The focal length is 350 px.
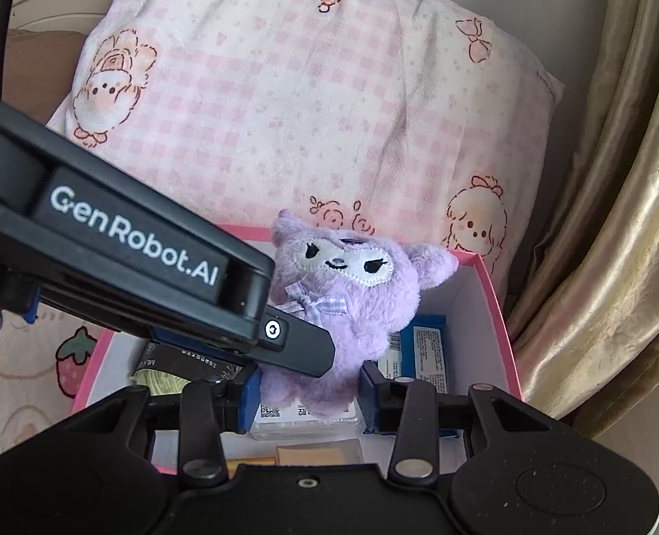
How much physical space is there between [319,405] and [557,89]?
0.57 metres

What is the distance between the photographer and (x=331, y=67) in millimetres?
359

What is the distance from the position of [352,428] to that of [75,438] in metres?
0.24

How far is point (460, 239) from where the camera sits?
1.298 ft

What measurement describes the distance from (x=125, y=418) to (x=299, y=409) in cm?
21.0

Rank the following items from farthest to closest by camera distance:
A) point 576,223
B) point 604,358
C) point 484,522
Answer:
1. point 576,223
2. point 604,358
3. point 484,522

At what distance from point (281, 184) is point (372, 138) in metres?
0.12

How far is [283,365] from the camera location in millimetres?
113

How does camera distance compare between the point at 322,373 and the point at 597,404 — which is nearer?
the point at 322,373

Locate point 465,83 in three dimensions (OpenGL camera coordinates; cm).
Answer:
(16.2, 21.8, -36.3)

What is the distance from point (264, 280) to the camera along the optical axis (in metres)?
0.07

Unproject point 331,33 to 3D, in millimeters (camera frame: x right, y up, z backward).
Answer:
(7, 267, -347)

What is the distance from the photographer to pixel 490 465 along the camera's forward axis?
0.177 feet

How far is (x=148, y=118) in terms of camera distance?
33.2 cm

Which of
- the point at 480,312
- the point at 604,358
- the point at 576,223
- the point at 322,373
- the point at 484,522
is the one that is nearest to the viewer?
the point at 484,522

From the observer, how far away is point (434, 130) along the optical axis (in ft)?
1.23

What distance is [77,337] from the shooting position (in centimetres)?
30.2

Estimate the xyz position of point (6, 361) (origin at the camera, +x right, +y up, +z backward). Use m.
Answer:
(-0.348, -0.098, -0.261)

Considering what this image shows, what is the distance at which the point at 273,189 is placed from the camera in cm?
38.6

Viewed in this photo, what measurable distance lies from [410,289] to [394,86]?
0.32m

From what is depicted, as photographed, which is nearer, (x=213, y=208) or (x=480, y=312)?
(x=480, y=312)

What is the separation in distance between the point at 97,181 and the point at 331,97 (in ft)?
1.20
